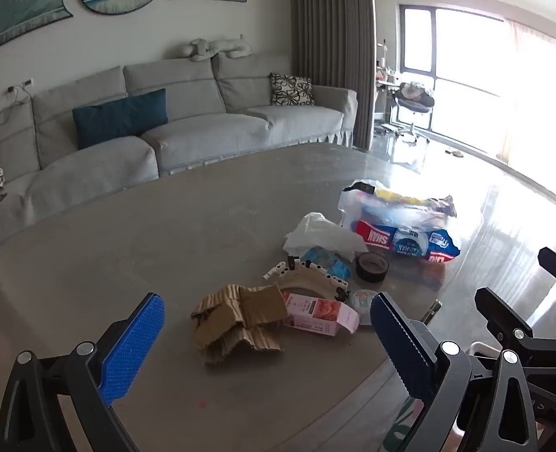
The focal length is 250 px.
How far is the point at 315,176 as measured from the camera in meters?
0.658

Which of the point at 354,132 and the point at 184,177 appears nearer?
the point at 184,177

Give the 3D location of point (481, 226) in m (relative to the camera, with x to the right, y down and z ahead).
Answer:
(0.494, 0.001, 0.463)

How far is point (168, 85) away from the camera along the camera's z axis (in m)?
1.552

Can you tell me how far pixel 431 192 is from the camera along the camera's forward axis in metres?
0.600

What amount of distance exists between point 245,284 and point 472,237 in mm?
482

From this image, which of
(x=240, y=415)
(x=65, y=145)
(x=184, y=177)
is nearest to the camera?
(x=240, y=415)

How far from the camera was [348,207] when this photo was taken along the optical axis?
375mm

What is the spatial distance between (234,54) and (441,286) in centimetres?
219.5

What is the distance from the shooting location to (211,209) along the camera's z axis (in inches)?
20.22

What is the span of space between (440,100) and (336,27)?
7.313 feet

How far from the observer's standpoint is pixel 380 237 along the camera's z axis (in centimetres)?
39.3

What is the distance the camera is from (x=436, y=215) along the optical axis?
32.3 centimetres

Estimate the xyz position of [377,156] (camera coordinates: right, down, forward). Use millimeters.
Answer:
(970, -673, 2236)

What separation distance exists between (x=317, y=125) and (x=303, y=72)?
1059mm

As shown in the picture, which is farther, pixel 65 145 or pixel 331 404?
pixel 65 145

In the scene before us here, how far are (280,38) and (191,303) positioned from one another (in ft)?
9.266

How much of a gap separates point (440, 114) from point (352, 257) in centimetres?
402.5

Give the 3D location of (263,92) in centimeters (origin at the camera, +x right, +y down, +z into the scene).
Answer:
(-11.3, -117.6, 200.1)

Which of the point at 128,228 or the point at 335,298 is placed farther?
the point at 128,228

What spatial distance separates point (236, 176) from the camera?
0.663m

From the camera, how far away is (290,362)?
244 mm

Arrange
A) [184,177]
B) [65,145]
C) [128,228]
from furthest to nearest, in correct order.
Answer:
[65,145]
[184,177]
[128,228]
